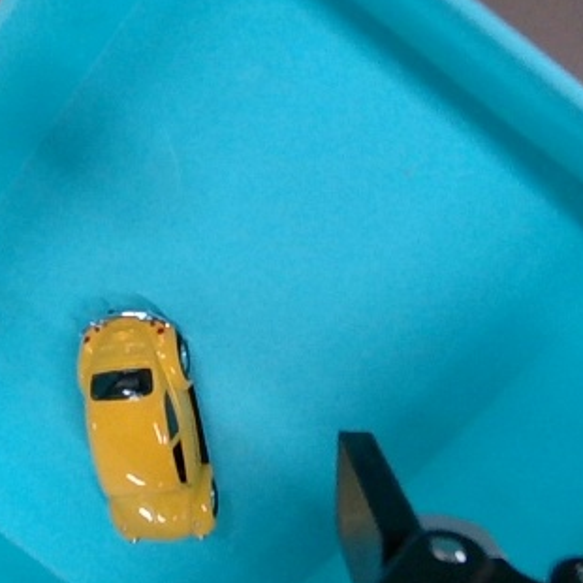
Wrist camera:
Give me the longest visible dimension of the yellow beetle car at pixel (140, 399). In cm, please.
10cm
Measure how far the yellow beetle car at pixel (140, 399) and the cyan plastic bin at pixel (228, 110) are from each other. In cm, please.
12cm
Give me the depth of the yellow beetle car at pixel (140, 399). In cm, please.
29cm
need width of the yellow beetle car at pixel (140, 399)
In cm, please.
5cm
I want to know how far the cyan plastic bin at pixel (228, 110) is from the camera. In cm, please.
30cm
